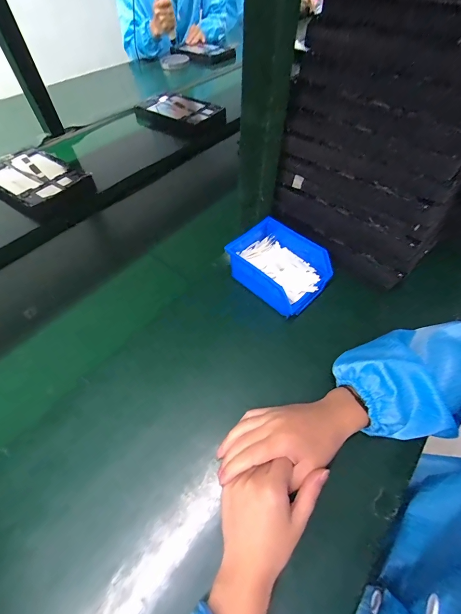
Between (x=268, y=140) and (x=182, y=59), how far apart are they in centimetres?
119.7

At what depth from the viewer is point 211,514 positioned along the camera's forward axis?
0.991 ft

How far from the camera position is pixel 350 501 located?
0.316 m

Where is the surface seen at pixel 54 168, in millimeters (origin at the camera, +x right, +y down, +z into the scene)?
(-433, -339, 691)

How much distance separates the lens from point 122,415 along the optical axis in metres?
0.546

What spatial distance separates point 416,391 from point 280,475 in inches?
6.82

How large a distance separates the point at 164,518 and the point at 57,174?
0.770 metres

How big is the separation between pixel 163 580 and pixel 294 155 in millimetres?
544

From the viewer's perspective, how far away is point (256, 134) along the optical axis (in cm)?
44.4

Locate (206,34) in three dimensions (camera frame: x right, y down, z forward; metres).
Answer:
(-0.121, -1.383, 1.430)

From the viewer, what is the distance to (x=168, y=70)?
4.124ft

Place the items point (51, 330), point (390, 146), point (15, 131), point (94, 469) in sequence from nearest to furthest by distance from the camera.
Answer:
1. point (390, 146)
2. point (94, 469)
3. point (51, 330)
4. point (15, 131)

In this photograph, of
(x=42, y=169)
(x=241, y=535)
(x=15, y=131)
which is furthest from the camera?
(x=15, y=131)

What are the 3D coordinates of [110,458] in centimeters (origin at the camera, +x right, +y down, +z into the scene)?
(-21.4, 27.0, 50.1)

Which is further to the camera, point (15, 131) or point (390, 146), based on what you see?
point (15, 131)

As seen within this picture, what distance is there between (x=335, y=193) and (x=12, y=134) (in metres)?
0.938

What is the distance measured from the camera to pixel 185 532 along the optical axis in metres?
0.296

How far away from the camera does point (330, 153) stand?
392mm

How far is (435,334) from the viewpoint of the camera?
35.6 centimetres

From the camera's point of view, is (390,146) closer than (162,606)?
No

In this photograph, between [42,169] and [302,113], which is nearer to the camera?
[302,113]

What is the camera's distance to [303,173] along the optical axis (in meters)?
0.440

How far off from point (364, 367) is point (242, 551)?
8.60 inches
